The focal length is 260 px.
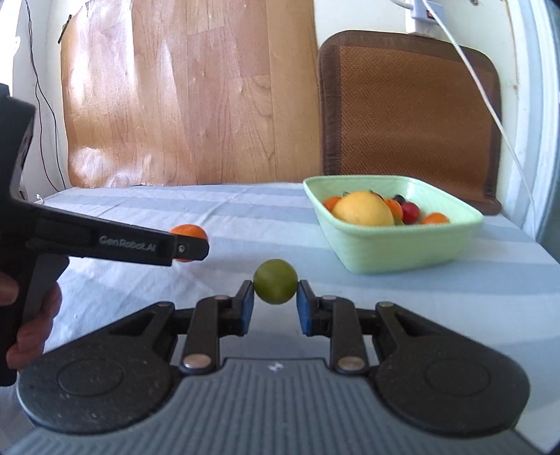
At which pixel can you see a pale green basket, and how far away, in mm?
(403, 252), 202 mm

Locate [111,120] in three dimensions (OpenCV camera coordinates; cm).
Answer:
(-42.5, -27.2, 55.0)

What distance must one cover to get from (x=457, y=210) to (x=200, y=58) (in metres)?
0.529

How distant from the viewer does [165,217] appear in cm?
36.7

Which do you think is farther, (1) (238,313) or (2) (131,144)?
(2) (131,144)

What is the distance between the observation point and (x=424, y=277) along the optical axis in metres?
0.211

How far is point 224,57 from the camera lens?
43.9cm

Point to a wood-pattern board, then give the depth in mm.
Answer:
(189,98), 490 mm

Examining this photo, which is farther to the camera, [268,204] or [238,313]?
[268,204]

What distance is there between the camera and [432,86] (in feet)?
1.173

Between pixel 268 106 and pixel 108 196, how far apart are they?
0.397m

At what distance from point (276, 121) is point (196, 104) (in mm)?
177

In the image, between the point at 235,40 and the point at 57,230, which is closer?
the point at 57,230

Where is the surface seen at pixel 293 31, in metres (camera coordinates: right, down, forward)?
(0.037, -0.359, 0.389)

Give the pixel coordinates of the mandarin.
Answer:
(187, 231)

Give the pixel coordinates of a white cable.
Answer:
(493,115)

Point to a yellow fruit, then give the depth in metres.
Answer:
[362, 208], 0.220 metres

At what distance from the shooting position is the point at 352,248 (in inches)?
8.12

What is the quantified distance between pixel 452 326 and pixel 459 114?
16.35 inches

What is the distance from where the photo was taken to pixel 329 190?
339 millimetres

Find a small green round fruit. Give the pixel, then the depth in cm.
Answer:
[275, 281], 13.5 cm

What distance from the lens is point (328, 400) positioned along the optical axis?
0.044 m

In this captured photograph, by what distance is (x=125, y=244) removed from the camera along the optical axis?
0.364 ft
